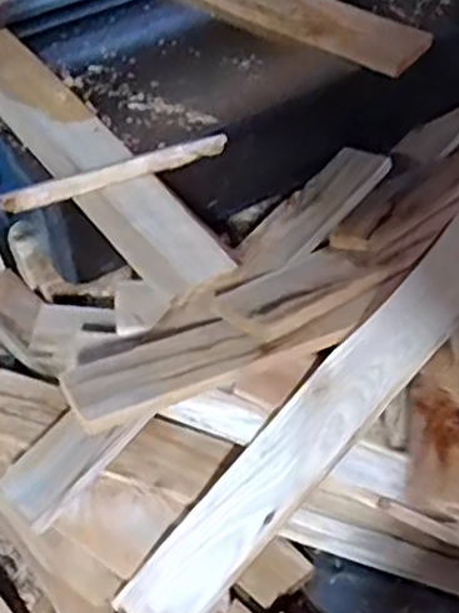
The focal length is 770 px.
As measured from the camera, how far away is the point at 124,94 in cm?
74.4

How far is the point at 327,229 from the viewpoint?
2.485 ft

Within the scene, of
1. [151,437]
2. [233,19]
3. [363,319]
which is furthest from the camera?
[233,19]

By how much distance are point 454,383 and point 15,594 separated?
42.9 cm

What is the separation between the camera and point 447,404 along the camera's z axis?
2.006 ft

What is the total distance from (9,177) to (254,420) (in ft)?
1.111

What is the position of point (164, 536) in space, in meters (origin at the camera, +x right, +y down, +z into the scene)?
(-0.057, 0.205, 0.699)

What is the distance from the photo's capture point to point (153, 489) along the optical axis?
708 millimetres

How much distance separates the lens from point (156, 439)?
28.82 inches

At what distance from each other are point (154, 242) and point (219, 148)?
0.121m

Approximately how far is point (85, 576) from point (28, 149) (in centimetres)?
38.2

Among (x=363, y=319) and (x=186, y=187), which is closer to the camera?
(x=363, y=319)

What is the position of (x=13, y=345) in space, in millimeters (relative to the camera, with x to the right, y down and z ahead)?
(-225, 41, 818)

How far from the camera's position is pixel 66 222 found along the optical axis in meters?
0.694

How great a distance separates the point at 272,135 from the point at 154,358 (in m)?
0.270

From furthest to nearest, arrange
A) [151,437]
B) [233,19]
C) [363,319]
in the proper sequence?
[233,19]
[151,437]
[363,319]

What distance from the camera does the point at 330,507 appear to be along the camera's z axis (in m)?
0.713

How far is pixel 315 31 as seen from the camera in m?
0.787

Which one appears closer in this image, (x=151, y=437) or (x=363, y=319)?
(x=363, y=319)

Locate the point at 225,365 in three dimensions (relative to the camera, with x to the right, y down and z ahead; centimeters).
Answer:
(-0.3, 4.9, 63.7)

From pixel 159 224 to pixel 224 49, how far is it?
0.890 feet

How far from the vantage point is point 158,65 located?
77.7 cm
